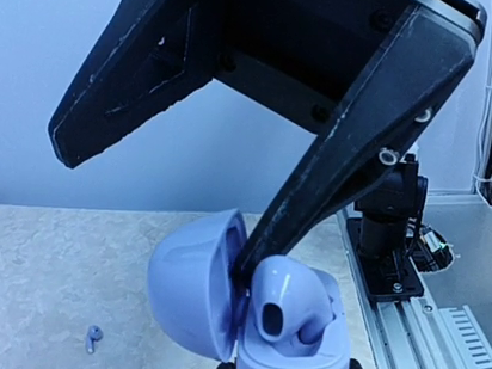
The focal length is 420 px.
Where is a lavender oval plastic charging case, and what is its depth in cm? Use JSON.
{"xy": [192, 299], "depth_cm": 7.2}
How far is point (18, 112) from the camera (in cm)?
69.9
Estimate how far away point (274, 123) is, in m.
0.715
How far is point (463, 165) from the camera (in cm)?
74.4
